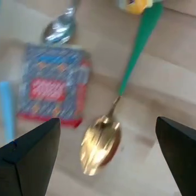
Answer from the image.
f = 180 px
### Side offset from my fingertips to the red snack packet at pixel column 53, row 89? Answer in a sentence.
With respect to the gripper tips, the lateral displacement of the red snack packet at pixel column 53, row 89 is 5.2 cm left.

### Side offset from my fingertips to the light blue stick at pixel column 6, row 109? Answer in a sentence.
With respect to the gripper tips, the lateral displacement of the light blue stick at pixel column 6, row 109 is 12.6 cm left.

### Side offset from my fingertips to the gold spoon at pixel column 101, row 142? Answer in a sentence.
With respect to the gripper tips, the lateral displacement of the gold spoon at pixel column 101, row 142 is 0.4 cm left.

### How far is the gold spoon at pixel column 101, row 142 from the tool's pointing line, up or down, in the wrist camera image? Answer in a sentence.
In the wrist camera image, the vertical offset of the gold spoon at pixel column 101, row 142 from the gripper's pointing line is 5.8 cm down.

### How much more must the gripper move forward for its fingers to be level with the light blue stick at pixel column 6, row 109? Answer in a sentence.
The approach depth from the fingertips to the light blue stick at pixel column 6, row 109 is about 11.2 cm.

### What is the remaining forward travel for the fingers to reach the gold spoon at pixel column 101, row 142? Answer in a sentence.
Along the gripper's pointing direction, the gold spoon at pixel column 101, row 142 lies ahead of the fingertips by 6.5 cm.

